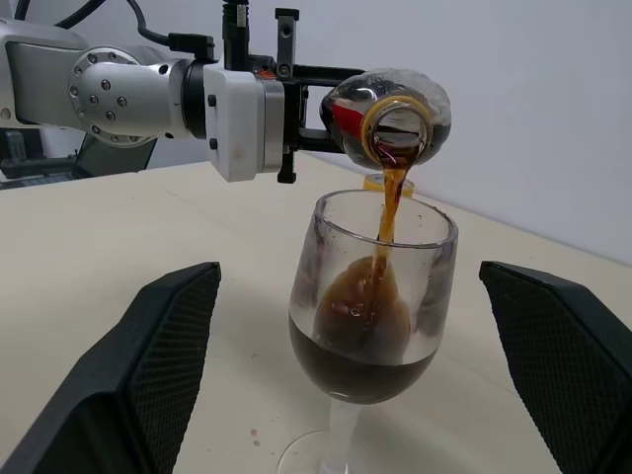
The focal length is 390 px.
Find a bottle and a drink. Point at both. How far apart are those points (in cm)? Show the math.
Bottle: pixel (387, 118), depth ≈ 15.7 cm
Drink: pixel (352, 380), depth ≈ 15.7 cm
Offset in the image plane ≈ 10.7 cm
Depth offset = 15.7 - 15.7 = 0.0 cm
Straight-line distance = sqrt(offset in the image plane^2 + depth offset^2) = sqrt(10.7^2 + 0.0^2) = 10.7 cm
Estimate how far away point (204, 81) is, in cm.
20.0
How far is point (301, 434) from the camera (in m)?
0.25
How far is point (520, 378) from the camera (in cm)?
8.4
